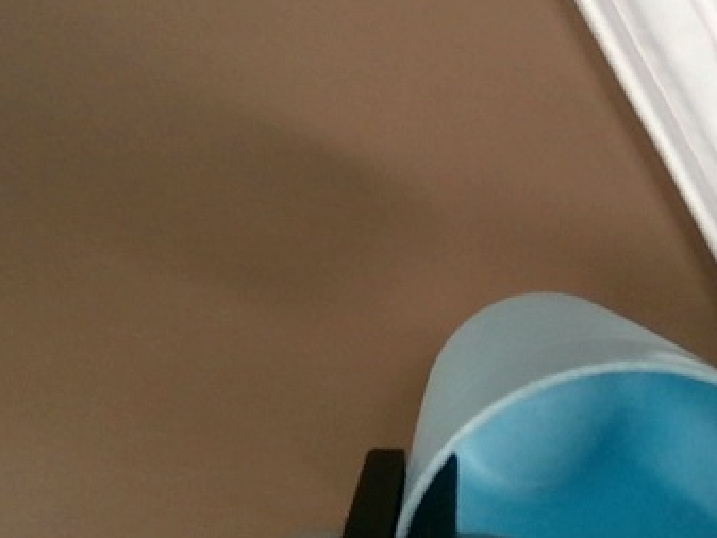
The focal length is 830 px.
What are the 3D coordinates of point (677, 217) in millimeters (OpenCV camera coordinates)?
(119, -19, 296)

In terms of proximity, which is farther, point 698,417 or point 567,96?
point 567,96

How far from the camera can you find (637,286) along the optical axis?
0.303m

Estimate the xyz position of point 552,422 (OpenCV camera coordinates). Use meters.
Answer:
(0.056, 0.044, 0.238)

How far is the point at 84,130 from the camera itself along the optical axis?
314 mm

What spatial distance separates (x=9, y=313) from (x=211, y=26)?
0.137 meters

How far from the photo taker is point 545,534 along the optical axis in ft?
0.720

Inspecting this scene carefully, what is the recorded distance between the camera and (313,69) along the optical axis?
0.298 meters

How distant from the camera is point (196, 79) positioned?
30.5cm

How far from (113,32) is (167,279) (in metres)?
0.093

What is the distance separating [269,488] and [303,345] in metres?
0.063

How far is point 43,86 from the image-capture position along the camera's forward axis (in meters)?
0.311

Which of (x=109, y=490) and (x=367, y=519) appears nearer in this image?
(x=367, y=519)

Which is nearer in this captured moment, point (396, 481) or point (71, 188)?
point (396, 481)

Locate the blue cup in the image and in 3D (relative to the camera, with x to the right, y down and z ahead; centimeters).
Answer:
[658,481], at (7.8, 5.6, 21.1)

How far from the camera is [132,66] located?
30.6 cm

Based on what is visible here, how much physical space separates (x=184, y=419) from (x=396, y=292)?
0.331ft

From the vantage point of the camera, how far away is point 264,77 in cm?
30.1
